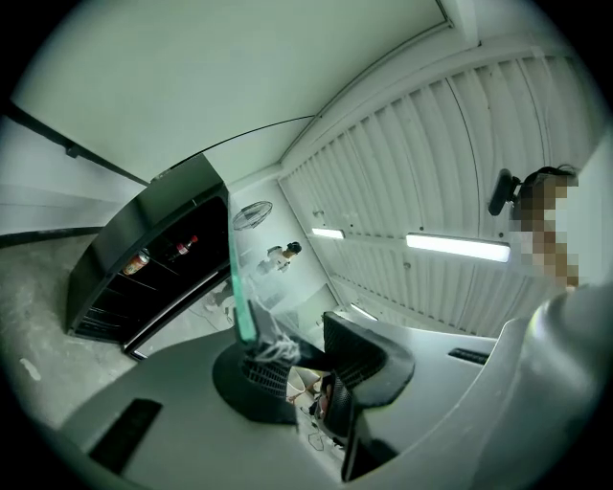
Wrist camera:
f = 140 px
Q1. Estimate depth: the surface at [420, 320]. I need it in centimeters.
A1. 240.3 centimeters

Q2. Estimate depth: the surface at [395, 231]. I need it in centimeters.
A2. 197.9 centimeters

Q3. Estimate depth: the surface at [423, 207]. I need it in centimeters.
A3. 142.2 centimeters

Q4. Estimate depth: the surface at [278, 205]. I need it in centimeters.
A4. 362.6 centimeters

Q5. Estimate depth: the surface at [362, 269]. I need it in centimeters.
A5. 332.2 centimeters

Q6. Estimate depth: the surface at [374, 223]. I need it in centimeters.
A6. 222.8 centimeters

